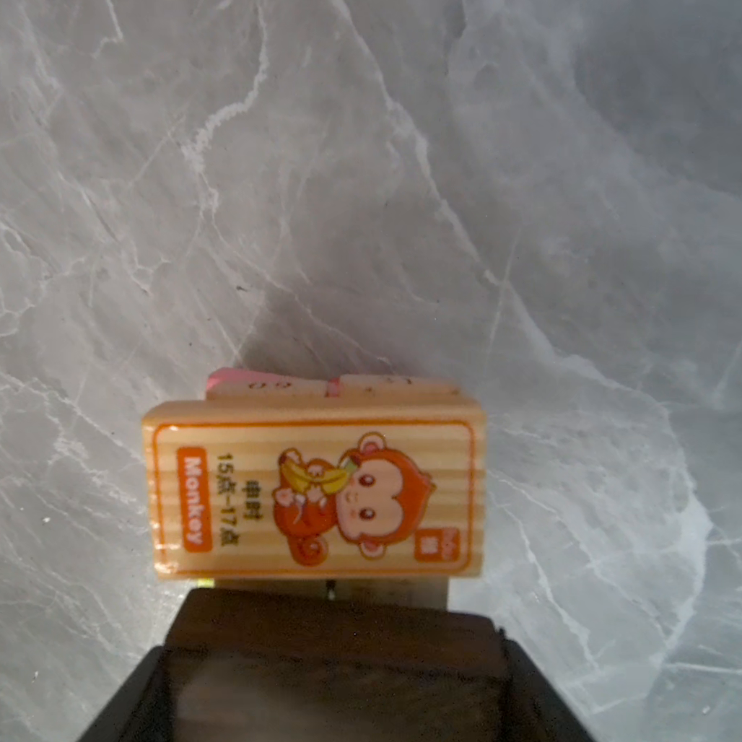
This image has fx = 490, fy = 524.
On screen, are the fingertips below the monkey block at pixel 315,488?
Yes.
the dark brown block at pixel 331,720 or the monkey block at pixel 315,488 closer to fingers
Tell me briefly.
The dark brown block.
